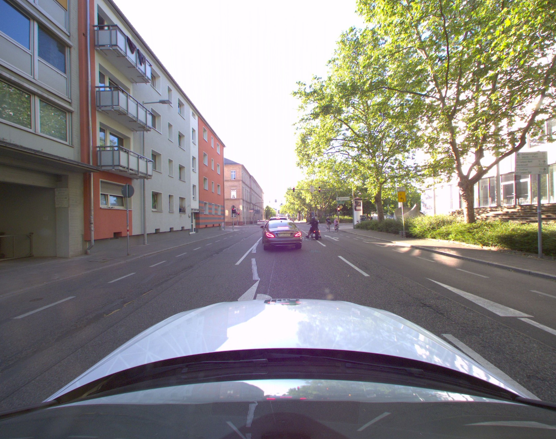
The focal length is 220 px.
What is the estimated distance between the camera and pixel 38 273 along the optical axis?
6.66m

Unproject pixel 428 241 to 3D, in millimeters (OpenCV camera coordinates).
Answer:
(8321, 1207, 11941)

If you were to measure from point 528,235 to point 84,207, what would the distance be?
1791cm

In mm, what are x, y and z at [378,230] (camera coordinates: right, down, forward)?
(9293, 1000, 19912)

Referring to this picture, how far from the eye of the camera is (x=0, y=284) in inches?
221

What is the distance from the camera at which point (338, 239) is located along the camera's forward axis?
1492cm

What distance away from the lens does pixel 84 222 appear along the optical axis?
9524 mm

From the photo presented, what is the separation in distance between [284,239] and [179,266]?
437 cm

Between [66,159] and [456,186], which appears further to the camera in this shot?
[456,186]

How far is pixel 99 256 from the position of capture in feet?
30.8

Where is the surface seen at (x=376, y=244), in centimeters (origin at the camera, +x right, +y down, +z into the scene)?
(551, 139, 1210)

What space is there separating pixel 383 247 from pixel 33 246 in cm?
1561

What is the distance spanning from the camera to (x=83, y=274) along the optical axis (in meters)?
6.81

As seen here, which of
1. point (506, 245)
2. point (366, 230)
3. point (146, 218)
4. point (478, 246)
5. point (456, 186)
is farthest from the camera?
point (366, 230)

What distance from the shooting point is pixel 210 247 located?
12.2 metres

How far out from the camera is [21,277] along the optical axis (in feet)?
20.5

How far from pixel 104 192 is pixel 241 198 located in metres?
37.9

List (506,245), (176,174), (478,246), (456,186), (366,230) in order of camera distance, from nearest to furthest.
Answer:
(506,245), (478,246), (456,186), (176,174), (366,230)

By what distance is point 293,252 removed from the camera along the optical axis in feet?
30.9

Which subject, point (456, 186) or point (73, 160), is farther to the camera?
point (456, 186)

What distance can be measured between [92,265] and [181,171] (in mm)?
12824

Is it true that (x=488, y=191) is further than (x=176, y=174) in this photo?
Yes

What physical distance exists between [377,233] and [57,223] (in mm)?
20136
